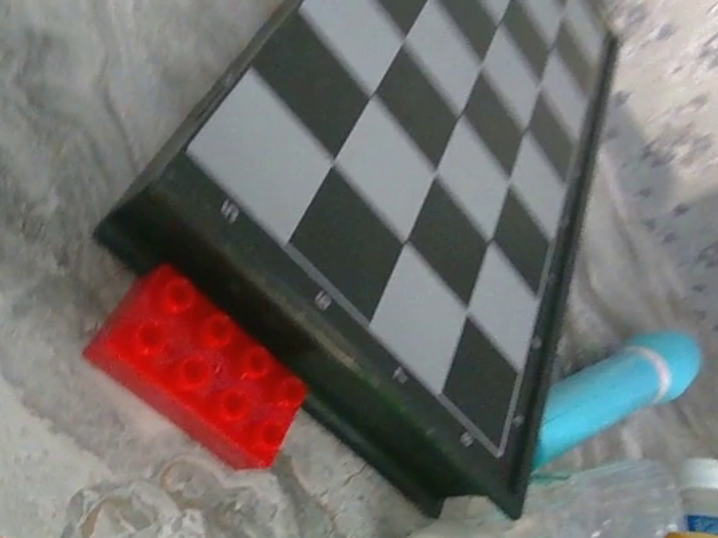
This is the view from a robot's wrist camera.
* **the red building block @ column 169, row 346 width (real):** 34 mm.
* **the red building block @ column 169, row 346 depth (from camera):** 178 mm.
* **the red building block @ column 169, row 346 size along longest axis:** 63 mm.
